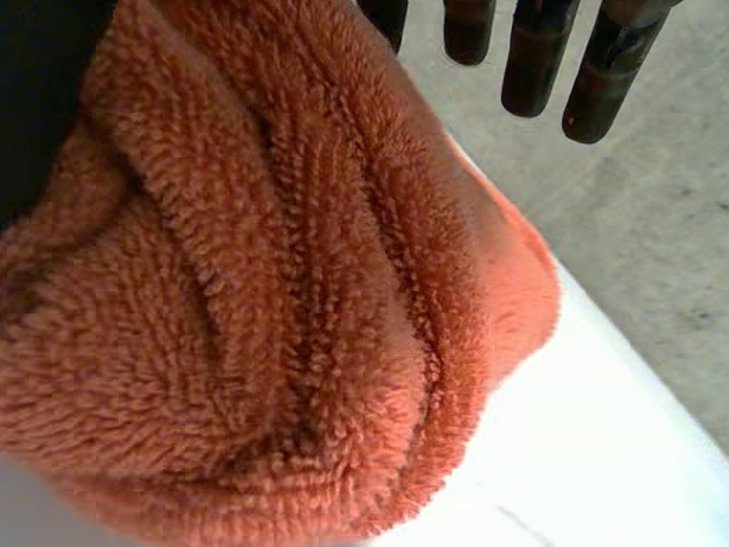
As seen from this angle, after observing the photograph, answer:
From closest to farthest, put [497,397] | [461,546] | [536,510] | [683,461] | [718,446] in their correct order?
1. [461,546]
2. [536,510]
3. [497,397]
4. [683,461]
5. [718,446]

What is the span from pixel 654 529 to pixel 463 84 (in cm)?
62.1

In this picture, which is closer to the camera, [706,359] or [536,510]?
[536,510]

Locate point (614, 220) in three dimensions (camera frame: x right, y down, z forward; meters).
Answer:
(0.291, -0.062, 0.639)

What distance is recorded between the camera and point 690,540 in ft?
0.92

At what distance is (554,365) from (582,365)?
6.1 cm

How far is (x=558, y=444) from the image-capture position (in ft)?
0.79

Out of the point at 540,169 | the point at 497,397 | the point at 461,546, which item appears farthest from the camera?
the point at 540,169

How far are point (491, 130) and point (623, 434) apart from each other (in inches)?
19.34

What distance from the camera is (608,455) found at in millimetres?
279

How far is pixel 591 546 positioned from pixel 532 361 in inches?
4.29

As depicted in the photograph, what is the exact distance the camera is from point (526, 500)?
0.19 m

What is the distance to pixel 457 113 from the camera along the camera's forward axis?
75.1 centimetres

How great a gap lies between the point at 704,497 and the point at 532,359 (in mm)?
184

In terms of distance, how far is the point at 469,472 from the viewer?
17.2 cm

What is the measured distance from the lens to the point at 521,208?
69.8 centimetres

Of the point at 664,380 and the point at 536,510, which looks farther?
the point at 664,380

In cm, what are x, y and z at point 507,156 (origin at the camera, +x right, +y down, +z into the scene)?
(18.5, -15.2, 71.1)

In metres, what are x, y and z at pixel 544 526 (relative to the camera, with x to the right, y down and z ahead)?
(0.060, 0.084, 0.182)

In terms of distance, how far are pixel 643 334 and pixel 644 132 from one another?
0.23 metres

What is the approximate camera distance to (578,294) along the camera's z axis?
23.10 inches

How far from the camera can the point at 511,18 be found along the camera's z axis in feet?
2.33

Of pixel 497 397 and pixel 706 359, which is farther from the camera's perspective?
pixel 706 359
